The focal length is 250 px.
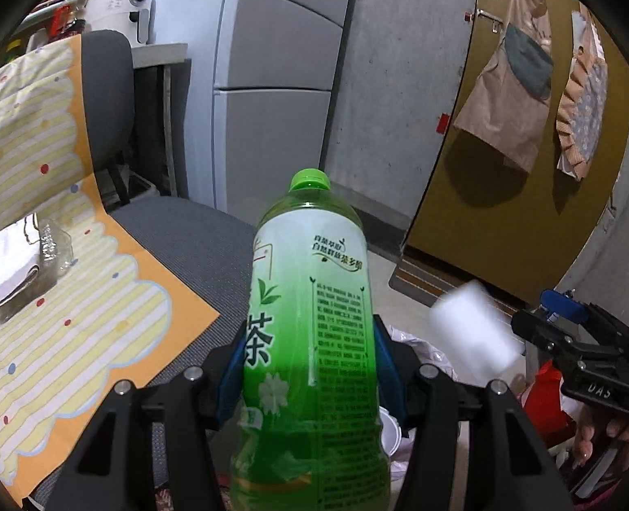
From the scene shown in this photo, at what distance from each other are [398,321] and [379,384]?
0.801 meters

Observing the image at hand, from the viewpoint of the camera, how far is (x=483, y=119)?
1.638 feet

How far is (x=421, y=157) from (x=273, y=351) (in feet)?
3.161

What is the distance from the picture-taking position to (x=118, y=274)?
0.214m

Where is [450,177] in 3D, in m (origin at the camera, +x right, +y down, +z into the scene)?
(0.481, -0.279, 0.764)

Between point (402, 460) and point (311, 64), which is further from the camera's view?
point (311, 64)

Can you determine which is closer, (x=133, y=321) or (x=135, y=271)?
(x=133, y=321)

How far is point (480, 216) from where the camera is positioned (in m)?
0.778

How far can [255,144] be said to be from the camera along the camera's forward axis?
0.594 meters

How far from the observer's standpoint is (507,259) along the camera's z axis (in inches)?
31.48

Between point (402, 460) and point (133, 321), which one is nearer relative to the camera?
point (133, 321)

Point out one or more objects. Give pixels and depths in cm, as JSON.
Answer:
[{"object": "green bottle", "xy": [311, 314], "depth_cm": 8.9}]

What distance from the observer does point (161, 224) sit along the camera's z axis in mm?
283

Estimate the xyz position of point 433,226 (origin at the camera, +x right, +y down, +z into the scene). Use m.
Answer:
(0.461, -0.115, 0.897)

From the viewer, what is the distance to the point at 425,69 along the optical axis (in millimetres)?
648

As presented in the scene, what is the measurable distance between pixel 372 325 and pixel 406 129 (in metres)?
0.933

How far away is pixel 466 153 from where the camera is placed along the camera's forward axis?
27.16 inches

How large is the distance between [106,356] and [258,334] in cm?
16.9
